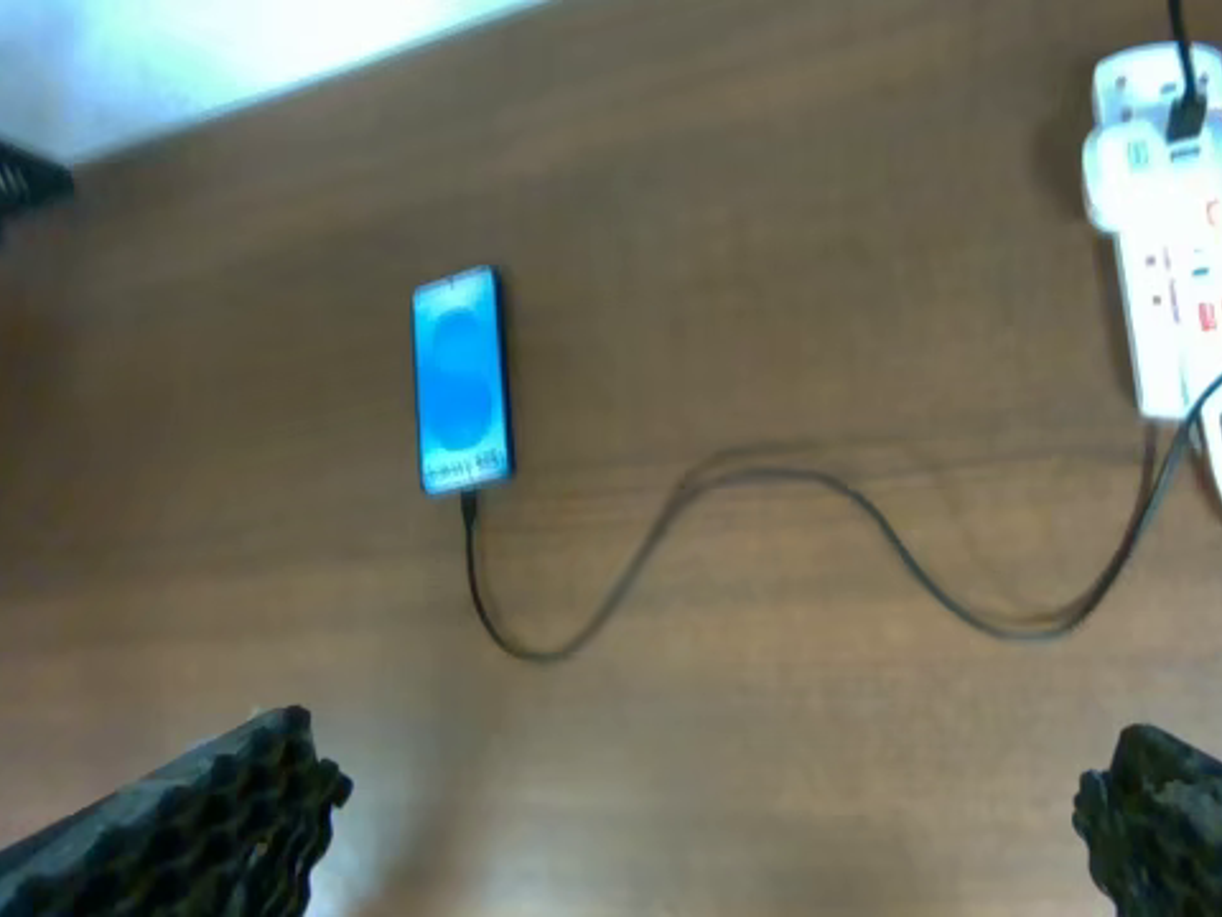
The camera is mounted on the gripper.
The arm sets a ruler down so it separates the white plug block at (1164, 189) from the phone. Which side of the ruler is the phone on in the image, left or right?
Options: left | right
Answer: left
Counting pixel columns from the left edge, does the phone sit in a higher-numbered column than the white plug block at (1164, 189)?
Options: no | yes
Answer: no
